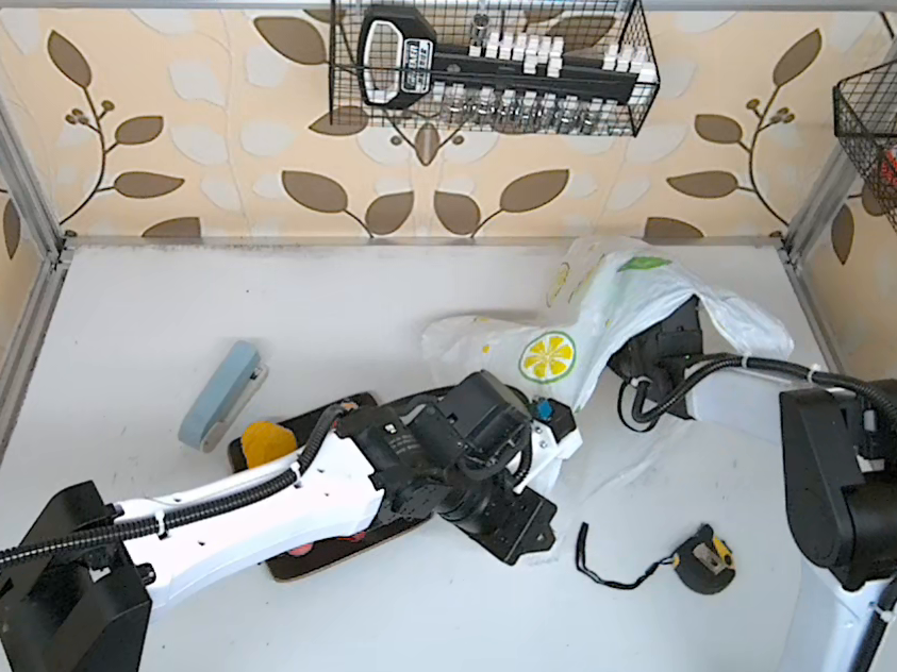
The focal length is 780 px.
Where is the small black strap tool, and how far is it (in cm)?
(703, 564), 87.7 cm
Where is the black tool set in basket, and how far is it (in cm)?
(519, 76), 83.2 cm
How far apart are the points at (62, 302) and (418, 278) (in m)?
0.539
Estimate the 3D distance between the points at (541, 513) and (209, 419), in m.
0.466
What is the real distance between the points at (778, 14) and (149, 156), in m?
0.856
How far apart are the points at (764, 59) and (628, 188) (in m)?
0.252
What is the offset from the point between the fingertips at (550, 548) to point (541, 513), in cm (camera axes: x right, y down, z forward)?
-2.9, -5.6, -9.2
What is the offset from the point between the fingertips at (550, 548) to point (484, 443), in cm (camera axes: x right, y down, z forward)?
-8.2, -12.1, -12.9
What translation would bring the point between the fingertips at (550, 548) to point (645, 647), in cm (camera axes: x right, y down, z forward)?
12.3, 13.3, 9.1
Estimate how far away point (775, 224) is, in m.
1.240
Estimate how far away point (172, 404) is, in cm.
102.3
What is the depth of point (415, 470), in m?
0.567
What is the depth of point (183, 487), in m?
0.505
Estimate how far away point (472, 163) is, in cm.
114.4
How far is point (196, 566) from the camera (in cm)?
46.2
